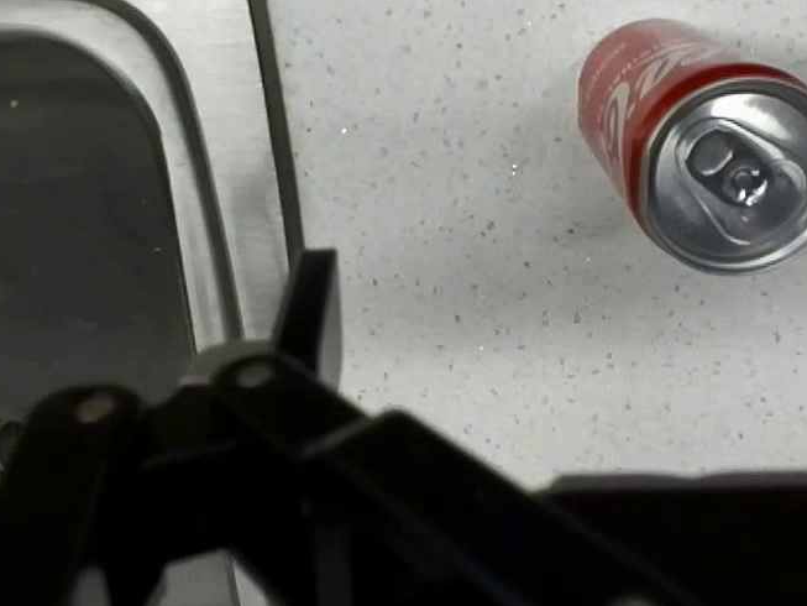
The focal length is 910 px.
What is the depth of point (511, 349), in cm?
38.2
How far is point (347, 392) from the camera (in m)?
0.388
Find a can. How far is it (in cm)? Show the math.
Pixel: (708, 129)
Edge pixels: (628, 203), (787, 74)
Apparent span = √((787 - 628)² + (203 - 74)²) = 205 px
Real span ≈ 5.3 cm
Distance = focal length × real span / apparent span = 910 × 5.3 / 205 = 23.5 cm
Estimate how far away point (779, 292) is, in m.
0.373
